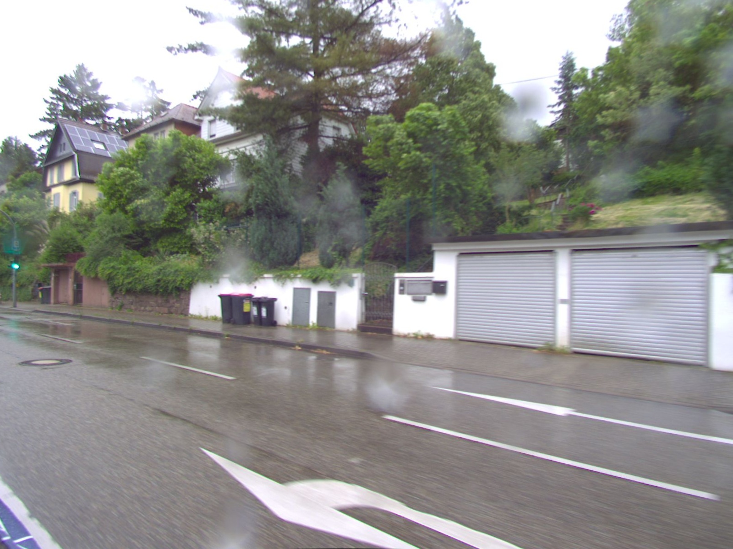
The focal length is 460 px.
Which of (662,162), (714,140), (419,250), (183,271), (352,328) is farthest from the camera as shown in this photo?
(662,162)

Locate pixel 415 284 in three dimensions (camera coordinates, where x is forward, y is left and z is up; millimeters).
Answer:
(12231, -1300, -271)

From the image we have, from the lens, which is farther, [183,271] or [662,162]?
[662,162]

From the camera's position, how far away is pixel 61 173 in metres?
48.1

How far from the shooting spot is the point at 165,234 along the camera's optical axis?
25.4m

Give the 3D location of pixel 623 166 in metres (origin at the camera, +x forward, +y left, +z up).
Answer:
(24.53, -13.44, 5.52)

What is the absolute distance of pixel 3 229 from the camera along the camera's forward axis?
115 feet

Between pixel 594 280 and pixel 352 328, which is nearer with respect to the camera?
pixel 594 280

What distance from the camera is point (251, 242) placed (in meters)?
16.9

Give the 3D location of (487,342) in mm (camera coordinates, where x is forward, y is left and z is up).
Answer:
(11071, -2874, -1592)

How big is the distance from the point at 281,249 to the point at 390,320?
4.54 meters

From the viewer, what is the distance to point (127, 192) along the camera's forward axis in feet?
77.7

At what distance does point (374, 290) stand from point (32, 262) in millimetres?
32263

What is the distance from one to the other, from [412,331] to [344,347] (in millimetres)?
2372

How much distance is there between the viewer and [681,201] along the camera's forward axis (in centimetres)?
1705

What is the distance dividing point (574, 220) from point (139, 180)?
2185 centimetres

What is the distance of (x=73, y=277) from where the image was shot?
84.9 ft

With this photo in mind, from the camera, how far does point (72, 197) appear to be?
46141mm

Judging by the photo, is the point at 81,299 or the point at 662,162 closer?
the point at 662,162

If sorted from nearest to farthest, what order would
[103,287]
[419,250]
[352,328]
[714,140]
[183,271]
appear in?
[714,140] < [352,328] < [419,250] < [183,271] < [103,287]

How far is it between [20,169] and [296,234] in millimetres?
73174

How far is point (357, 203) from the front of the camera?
14.4 metres

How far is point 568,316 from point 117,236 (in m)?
24.0
